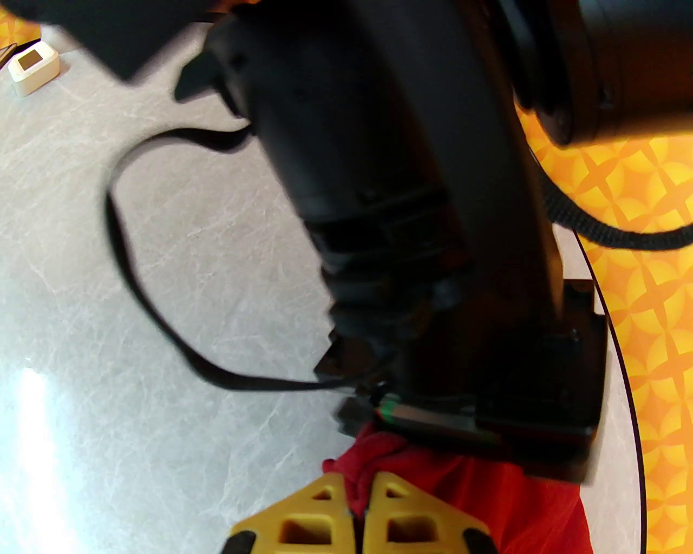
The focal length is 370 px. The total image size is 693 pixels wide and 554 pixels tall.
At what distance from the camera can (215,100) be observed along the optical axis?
9.96 inches

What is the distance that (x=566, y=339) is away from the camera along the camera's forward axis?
0.090 meters

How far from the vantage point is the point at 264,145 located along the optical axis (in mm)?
66

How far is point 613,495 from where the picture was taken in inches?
8.78

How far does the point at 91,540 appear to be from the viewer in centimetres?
10.3

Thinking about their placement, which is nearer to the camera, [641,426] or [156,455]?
[156,455]

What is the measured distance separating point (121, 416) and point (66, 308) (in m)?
0.067

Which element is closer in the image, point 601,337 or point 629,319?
point 601,337

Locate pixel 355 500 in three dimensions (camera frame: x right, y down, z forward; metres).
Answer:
(0.002, 0.046, 0.073)

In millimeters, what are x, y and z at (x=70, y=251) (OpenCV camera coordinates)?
(-162, -26, 160)

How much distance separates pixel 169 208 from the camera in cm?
19.7

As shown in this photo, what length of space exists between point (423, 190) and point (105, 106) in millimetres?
293

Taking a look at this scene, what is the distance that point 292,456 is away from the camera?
0.534ft

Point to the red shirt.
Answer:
(487, 508)

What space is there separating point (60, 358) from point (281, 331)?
4.91 inches

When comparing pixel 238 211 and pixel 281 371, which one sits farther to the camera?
pixel 238 211

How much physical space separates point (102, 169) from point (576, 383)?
0.275m

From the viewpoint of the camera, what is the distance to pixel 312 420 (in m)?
0.175
